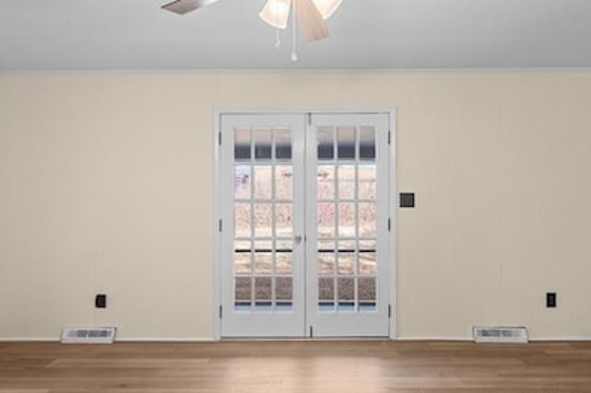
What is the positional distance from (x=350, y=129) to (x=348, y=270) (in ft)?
3.98

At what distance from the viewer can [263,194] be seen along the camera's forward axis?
492 cm

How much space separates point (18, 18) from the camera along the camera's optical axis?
11.8 ft

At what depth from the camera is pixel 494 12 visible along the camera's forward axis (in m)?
3.43

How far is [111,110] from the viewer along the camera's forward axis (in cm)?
495

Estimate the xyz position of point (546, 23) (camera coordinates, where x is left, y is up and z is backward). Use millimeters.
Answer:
(-1601, 1101, -3627)

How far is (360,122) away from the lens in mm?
4902

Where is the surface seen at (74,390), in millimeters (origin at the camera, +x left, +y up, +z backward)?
(1380, -1215, -3559)

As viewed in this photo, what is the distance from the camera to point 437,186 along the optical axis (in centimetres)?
485

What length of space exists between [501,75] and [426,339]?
234cm

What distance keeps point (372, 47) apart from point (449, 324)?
241cm

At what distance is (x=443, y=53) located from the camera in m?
4.32

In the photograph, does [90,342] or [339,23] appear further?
[90,342]

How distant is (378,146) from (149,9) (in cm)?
226

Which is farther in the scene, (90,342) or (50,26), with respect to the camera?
(90,342)

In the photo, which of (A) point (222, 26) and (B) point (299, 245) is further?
(B) point (299, 245)

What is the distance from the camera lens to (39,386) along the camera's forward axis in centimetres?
365

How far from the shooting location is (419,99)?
16.0 feet

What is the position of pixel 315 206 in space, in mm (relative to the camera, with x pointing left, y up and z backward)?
(-176, -86, -4895)

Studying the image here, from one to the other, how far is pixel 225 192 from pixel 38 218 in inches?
64.0

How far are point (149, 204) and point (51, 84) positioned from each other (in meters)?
1.33
